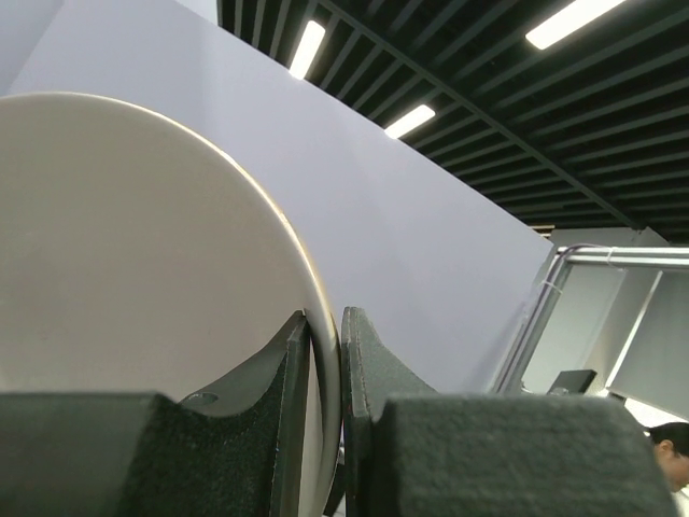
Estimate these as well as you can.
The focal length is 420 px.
I need to know which of the cream bowl at (x=129, y=248) and the spot at (x=481, y=478) is farther from the camera. Answer in a sentence.
=> Of the cream bowl at (x=129, y=248) and the spot at (x=481, y=478), the camera is farther from the cream bowl at (x=129, y=248).
Estimate how far from the lens the spot at (x=206, y=225) is. Answer in a sentence.
=> The z-distance from the camera to the spot at (x=206, y=225) is 16 centimetres.
what depth is the spot at (x=397, y=50) at
Answer in a sentence.
=> The camera sees the spot at (x=397, y=50) at a depth of 244 centimetres.
What is the true 3D distance from the spot at (x=342, y=68) to the cream bowl at (x=129, y=248)? Answer in a sentence.
=> The 3D distance between the spot at (x=342, y=68) and the cream bowl at (x=129, y=248) comes to 327 centimetres.
Find the depth of the spot at (x=397, y=348). Answer in a sentence.
=> The distance between the lens and the spot at (x=397, y=348) is 84 centimetres.
For the spot at (x=543, y=43) and the spot at (x=323, y=268), which is farther from the camera? Answer in a sentence.
=> Between the spot at (x=543, y=43) and the spot at (x=323, y=268), the one lying at greater depth is the spot at (x=543, y=43).
Distance of the spot at (x=342, y=68) from the lens? Answer in a sentence.
=> The image puts the spot at (x=342, y=68) at a depth of 311 centimetres.
